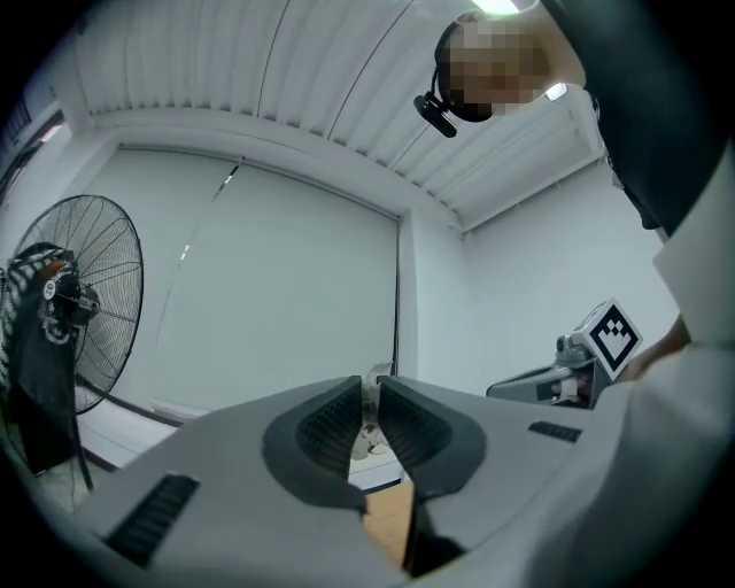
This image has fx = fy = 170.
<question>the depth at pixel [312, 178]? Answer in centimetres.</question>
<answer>Its depth is about 141.2cm.</answer>
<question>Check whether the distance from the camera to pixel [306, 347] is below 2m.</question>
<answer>yes</answer>
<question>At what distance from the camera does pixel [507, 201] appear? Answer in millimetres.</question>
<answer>The depth is 1595mm.</answer>
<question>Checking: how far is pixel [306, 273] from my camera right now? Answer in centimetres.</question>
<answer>120.6cm.</answer>
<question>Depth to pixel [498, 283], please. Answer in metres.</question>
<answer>I'd estimate 1.729m.</answer>
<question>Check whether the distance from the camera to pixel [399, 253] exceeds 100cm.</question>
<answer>yes</answer>
